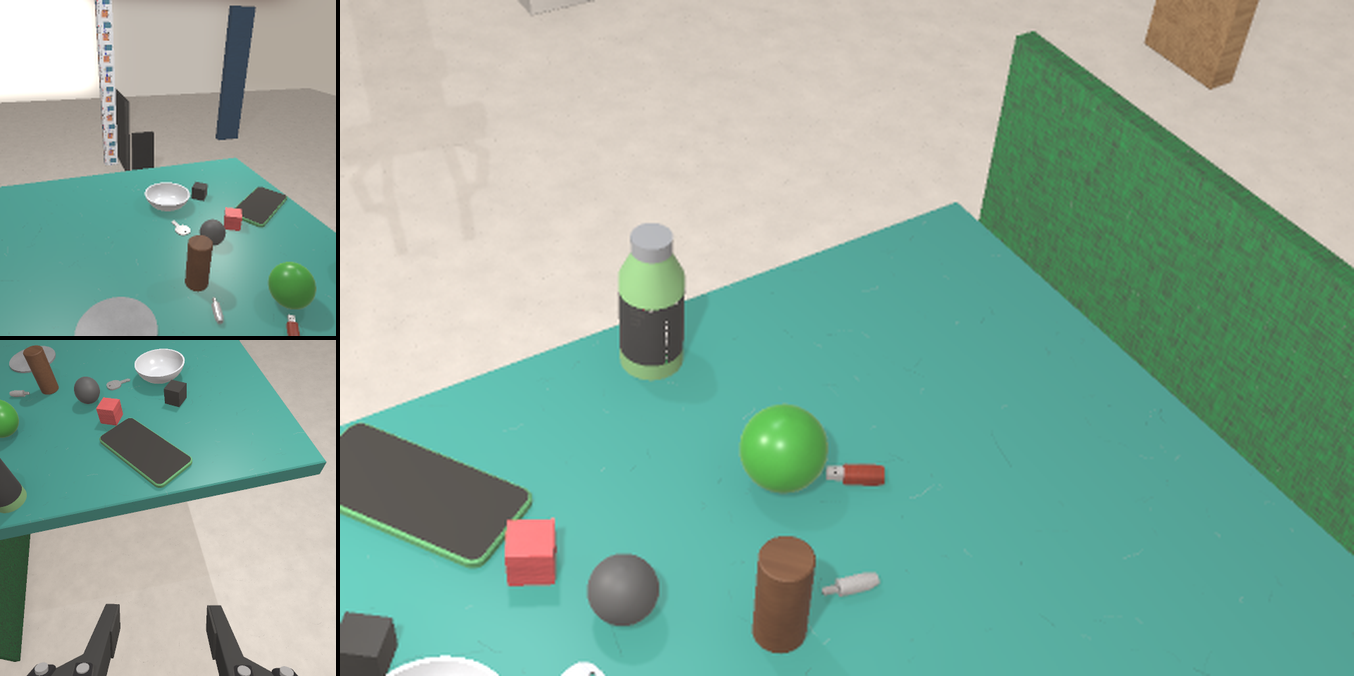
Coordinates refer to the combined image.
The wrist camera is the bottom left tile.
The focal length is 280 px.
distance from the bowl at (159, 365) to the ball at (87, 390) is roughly 16.5 centimeters
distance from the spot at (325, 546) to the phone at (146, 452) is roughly 105.7 centimeters
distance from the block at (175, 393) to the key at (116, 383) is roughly 14.0 centimeters
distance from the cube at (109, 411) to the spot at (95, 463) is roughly 9.3 centimeters
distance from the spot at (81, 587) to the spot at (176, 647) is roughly 44.6 centimeters
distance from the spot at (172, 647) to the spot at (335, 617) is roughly 59.5 centimeters
